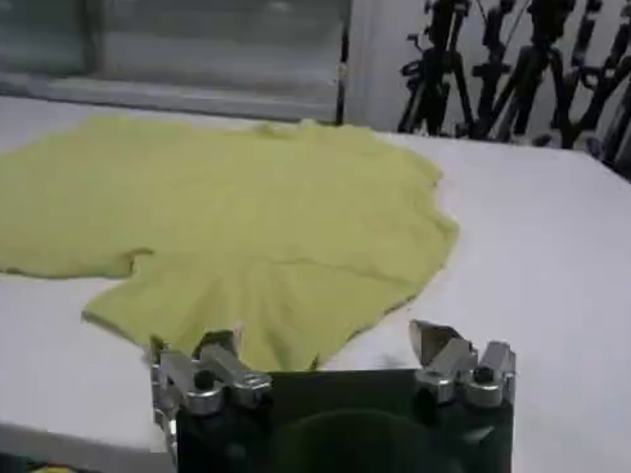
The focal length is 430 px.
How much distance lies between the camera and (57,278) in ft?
0.98

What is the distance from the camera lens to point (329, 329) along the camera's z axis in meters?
0.26

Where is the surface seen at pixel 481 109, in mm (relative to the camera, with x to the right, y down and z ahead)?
(464, -354, 1190)

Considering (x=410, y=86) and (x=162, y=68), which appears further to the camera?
(x=162, y=68)

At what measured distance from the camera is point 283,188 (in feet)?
1.50

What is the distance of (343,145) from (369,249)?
0.943 ft

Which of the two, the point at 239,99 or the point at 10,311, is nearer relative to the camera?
the point at 10,311

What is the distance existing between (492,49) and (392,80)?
1.453 ft

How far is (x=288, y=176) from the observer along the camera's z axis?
1.607 feet

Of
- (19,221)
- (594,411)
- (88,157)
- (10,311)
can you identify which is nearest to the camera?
(594,411)

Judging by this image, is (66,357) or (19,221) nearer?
(66,357)

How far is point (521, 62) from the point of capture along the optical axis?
1.14 metres

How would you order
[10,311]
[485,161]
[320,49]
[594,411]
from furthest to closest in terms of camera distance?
[320,49]
[485,161]
[10,311]
[594,411]

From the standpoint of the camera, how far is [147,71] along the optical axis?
1480mm

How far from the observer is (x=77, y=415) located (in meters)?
0.20

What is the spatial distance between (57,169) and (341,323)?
1.257 ft

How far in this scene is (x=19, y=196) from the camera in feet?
1.31

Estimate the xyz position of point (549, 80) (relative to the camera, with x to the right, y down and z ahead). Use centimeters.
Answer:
(65.6, -43.7, 118.6)

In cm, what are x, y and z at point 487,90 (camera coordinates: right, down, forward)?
(46.8, -39.6, 115.4)

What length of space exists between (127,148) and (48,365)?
1.245ft

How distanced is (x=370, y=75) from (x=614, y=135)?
769 millimetres

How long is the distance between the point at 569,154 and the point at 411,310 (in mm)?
504

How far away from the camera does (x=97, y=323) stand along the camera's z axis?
0.26 m
